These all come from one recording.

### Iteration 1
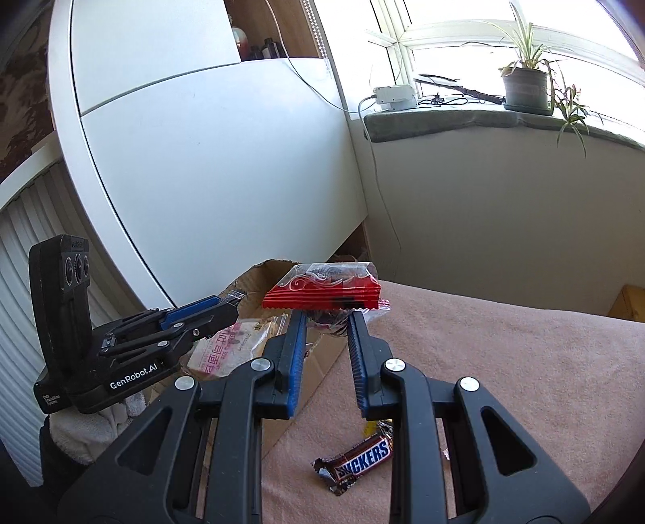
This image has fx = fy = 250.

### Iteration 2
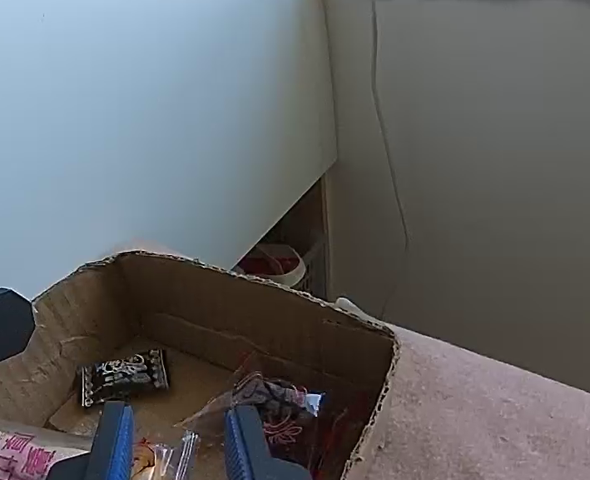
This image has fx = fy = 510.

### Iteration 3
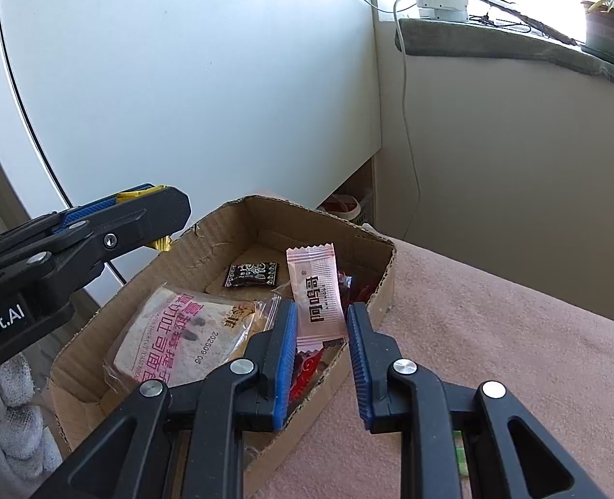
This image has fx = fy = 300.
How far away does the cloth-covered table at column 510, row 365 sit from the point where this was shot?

Around 6.8 inches.

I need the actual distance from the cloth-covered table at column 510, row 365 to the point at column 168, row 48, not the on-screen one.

Estimated: 16.7 inches.

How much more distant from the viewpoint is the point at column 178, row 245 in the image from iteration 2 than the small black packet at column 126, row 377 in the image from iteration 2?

Just about 8.4 inches.

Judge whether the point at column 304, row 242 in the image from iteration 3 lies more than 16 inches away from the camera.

No.

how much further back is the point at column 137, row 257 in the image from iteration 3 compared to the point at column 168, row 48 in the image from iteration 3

Around 2.7 inches deeper.

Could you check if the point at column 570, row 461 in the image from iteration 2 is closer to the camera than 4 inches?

No.

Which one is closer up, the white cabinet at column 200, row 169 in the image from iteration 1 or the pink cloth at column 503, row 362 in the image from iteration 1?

The pink cloth, it seems.

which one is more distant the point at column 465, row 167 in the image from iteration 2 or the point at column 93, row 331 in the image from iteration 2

I'd go with the point at column 465, row 167 in the image from iteration 2.

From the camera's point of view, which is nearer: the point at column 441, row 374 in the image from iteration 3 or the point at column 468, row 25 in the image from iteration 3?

Closer: the point at column 441, row 374 in the image from iteration 3

